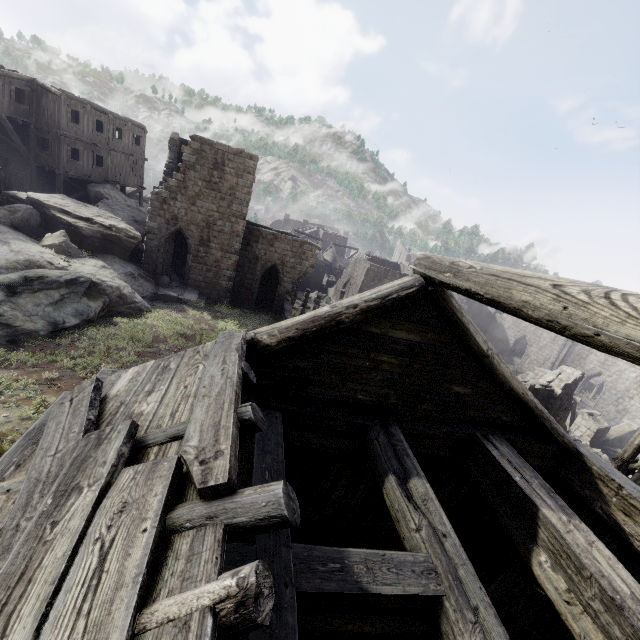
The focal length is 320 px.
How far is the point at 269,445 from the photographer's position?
4156 millimetres

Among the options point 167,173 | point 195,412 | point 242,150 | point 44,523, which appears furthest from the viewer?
point 167,173

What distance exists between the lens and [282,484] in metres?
2.17

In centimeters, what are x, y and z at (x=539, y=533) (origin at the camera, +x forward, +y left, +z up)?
(439, -301, -293)

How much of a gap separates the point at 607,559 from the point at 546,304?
3.81m

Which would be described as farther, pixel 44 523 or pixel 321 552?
pixel 321 552

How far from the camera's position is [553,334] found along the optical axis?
34406mm

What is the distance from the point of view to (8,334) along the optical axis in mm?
11102

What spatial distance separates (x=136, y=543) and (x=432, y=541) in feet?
10.1

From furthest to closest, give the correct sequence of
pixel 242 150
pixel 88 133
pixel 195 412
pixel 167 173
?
1. pixel 88 133
2. pixel 167 173
3. pixel 242 150
4. pixel 195 412

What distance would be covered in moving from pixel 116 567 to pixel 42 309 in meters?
14.7

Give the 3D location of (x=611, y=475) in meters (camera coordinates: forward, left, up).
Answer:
(5.83, -5.31, -2.83)

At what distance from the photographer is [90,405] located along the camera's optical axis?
3494mm

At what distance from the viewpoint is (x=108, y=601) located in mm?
1692

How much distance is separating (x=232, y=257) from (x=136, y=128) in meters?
20.2

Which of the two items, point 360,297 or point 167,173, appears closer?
point 360,297

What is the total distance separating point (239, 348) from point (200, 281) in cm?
2062

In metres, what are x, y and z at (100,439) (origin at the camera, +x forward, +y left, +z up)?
(2.73, 1.88, -1.02)

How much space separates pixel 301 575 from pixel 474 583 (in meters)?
1.82

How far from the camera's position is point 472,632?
9.29ft

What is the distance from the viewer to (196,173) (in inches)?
805

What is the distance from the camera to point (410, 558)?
3.33 meters

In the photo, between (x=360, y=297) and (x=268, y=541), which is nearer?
(x=268, y=541)
